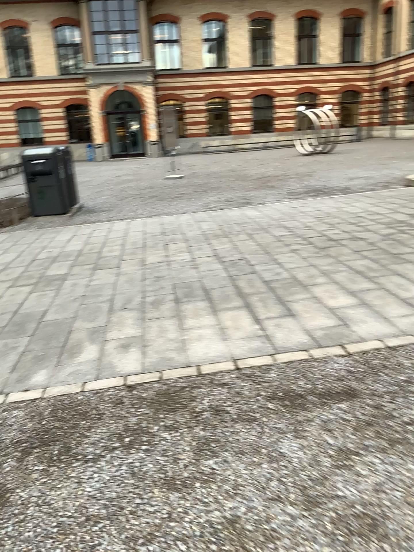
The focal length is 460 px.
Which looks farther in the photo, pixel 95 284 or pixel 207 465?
pixel 95 284

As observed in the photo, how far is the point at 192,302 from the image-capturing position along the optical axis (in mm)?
4098

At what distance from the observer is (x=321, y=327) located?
3357 millimetres

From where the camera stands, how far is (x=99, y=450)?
226 centimetres

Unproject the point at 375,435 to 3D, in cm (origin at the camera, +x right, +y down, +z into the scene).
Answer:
(81, 79, 219)

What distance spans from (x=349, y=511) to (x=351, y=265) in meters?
3.18

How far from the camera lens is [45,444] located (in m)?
2.36

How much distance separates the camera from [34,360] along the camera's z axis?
3.27 metres

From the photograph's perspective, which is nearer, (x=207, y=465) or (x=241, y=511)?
(x=241, y=511)

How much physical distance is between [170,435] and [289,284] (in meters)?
2.30

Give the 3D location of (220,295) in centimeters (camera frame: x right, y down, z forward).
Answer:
(13, 23, 418)

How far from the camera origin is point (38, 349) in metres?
3.44

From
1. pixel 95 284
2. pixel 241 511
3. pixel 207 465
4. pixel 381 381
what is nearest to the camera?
pixel 241 511

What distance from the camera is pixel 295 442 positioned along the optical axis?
2.19m

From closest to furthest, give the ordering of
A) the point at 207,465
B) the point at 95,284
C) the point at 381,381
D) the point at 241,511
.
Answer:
the point at 241,511
the point at 207,465
the point at 381,381
the point at 95,284

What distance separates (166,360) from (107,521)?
4.39 ft

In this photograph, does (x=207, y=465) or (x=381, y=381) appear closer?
(x=207, y=465)

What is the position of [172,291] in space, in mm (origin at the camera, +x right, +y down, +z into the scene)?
(-323, 204, 4406)

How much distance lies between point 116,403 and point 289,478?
3.70 feet

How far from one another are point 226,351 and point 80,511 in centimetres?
147

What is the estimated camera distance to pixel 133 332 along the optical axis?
3.59m

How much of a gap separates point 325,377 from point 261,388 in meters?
0.40

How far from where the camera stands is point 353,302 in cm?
376
